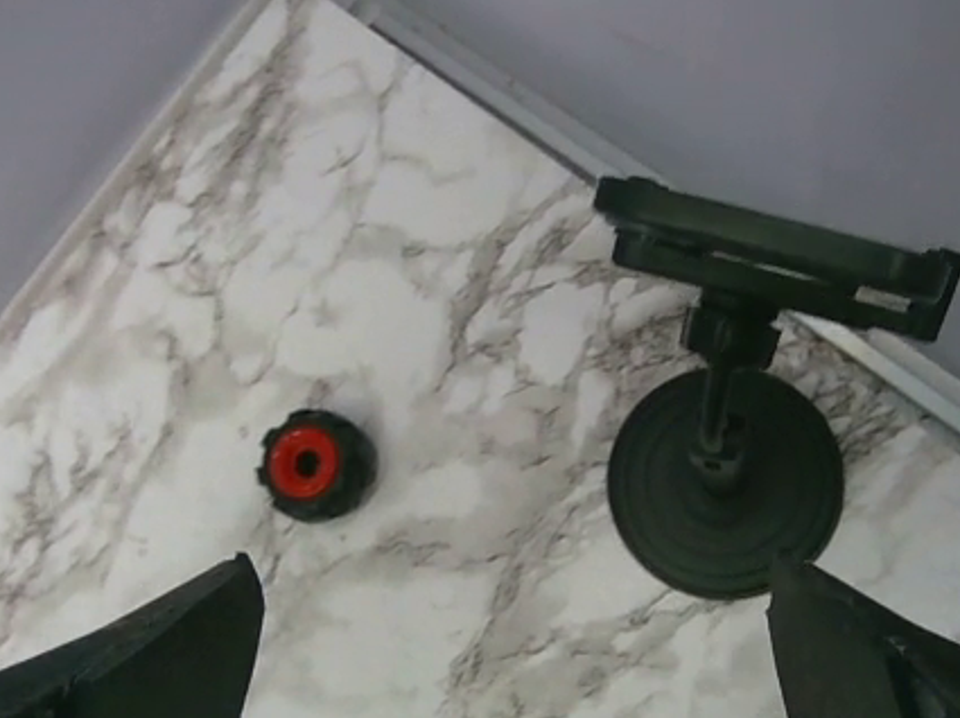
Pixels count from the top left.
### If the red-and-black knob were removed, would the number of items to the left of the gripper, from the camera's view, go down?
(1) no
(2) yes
(2) yes

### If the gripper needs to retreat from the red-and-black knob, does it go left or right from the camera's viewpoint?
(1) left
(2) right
(2) right

